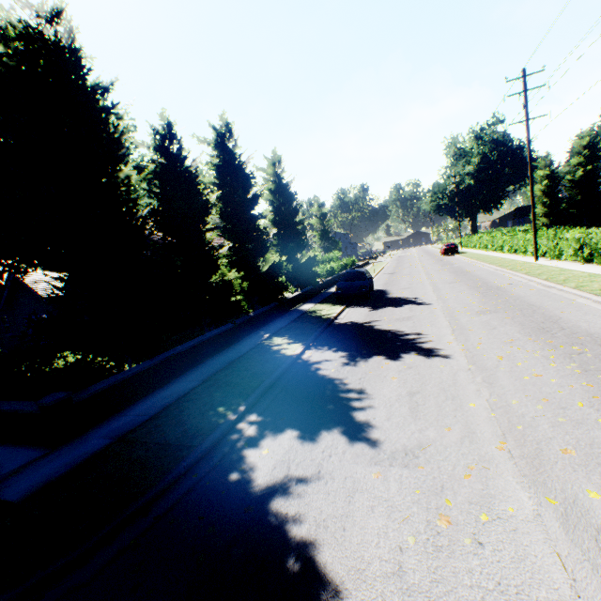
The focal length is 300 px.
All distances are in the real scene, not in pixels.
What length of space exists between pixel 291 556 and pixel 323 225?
65.2 m

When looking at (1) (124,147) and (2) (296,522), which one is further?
(1) (124,147)

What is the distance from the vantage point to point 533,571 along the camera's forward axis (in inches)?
98.0

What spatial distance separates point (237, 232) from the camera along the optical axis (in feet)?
53.8

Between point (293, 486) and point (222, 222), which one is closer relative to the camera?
point (293, 486)

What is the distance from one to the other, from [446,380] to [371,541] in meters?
3.83

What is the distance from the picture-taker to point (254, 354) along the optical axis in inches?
385

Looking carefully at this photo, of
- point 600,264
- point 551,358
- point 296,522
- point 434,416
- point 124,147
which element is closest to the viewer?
point 296,522

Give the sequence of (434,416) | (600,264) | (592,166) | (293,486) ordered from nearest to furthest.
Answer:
(293,486), (434,416), (600,264), (592,166)

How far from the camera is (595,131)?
5678 cm

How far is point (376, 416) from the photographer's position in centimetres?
519

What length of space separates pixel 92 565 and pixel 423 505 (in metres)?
3.65

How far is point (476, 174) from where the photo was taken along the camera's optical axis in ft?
200

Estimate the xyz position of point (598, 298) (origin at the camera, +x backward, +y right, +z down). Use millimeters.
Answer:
(-9438, 9364, -74)

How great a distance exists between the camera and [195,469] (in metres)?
4.61

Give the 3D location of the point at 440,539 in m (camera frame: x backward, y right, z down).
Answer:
(-2.89, 1.35, 2.30)

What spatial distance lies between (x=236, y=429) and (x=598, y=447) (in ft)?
17.2

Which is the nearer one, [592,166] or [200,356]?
[200,356]

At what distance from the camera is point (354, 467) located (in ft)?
13.3

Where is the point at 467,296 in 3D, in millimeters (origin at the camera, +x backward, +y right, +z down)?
(-13469, 7471, -189)

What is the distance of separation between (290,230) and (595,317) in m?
17.8

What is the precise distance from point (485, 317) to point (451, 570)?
875 centimetres

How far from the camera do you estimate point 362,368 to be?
7.38 metres
